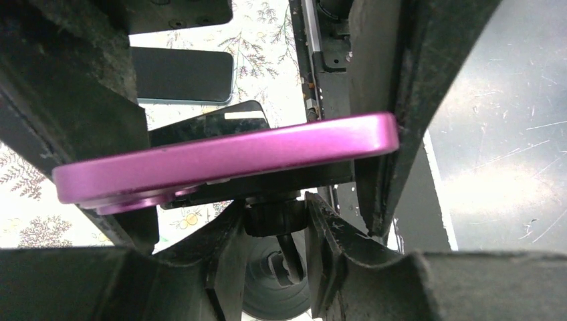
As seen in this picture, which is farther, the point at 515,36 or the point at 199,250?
the point at 515,36

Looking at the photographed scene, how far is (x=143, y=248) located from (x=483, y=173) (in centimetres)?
38.3

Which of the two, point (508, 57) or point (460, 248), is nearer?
point (460, 248)

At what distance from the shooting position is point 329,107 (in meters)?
0.357

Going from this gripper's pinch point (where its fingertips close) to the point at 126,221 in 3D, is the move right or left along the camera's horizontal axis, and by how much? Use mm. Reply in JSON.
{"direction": "left", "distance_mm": 45}

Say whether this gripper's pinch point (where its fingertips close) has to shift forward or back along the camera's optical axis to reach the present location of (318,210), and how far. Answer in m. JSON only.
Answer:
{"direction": "back", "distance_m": 0.037}

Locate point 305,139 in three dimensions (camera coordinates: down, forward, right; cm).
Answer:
(-0.4, 5.2, 0.4)

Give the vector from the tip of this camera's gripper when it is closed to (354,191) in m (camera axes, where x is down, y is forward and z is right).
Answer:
(0.013, 0.181, 0.082)

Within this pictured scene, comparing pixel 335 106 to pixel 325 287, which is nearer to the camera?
pixel 325 287

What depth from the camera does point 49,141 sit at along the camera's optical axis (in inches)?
2.44

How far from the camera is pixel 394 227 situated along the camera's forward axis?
0.320 meters

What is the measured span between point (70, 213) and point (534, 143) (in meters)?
0.554

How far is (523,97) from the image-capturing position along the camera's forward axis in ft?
1.251

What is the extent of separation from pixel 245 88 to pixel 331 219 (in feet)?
0.939

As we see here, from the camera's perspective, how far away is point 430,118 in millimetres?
63

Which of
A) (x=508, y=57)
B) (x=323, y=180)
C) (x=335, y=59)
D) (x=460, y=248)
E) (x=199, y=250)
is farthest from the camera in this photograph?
(x=508, y=57)

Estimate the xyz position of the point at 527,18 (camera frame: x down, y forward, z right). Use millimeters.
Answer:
(-214, 421, 358)

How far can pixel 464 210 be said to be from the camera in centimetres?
33.1

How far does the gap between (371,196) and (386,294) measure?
4.2 cm

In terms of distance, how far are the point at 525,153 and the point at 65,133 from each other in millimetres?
459

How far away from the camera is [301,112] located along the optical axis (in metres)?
0.354

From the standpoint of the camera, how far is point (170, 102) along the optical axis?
341mm

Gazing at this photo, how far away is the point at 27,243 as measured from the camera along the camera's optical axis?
28.9 cm

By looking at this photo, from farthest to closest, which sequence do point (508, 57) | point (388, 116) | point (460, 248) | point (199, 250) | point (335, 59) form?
point (508, 57) > point (335, 59) > point (460, 248) > point (199, 250) > point (388, 116)

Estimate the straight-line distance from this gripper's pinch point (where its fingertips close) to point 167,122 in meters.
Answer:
0.242

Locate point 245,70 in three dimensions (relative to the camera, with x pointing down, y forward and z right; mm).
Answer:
(-118, 364, -50)

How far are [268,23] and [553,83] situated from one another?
0.400 meters
